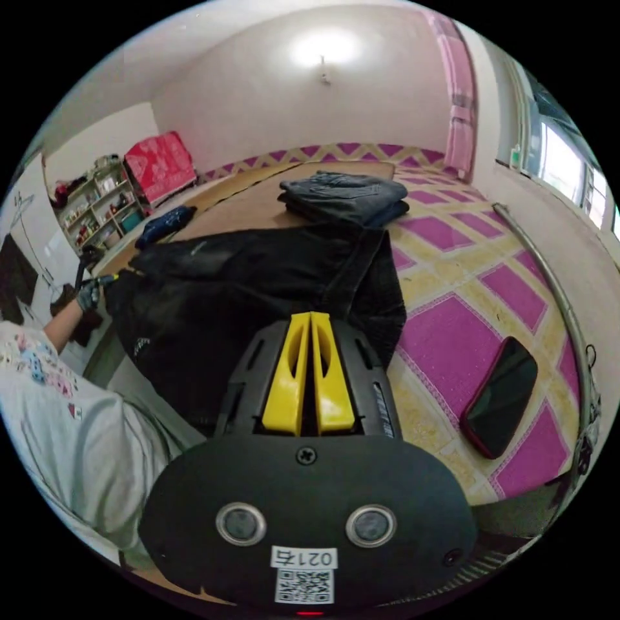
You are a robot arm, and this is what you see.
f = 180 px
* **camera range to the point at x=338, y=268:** 35.4 centimeters
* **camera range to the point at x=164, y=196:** 195.2 centimeters
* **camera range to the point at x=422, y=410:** 20.4 centimeters
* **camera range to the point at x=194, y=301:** 36.3 centimeters
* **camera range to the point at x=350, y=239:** 39.6 centimeters
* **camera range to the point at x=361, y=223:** 41.9 centimeters
